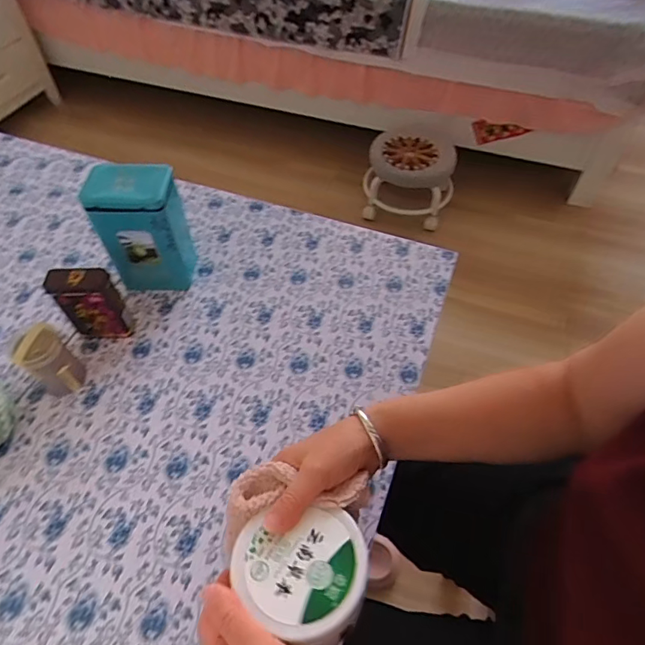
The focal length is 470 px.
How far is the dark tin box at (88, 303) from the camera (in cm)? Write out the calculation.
Endpoints: (64, 268), (120, 338)
True size ≈ 9.8 cm
Apparent size = sqrt((120 - 64)^2 + (338 - 268)^2) = 90 px
Distance from the camera = focal length * true size / apparent size = 470 * 9.8 / 90 = 51.2 cm
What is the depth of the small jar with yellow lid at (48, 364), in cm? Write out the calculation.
Endpoints: (22, 334), (78, 390)
True size ≈ 8.1 cm
Apparent size = sqrt((78 - 22)^2 + (390 - 334)^2) = 79 px
Distance from the camera = focal length * true size / apparent size = 470 * 8.1 / 79 = 48.2 cm
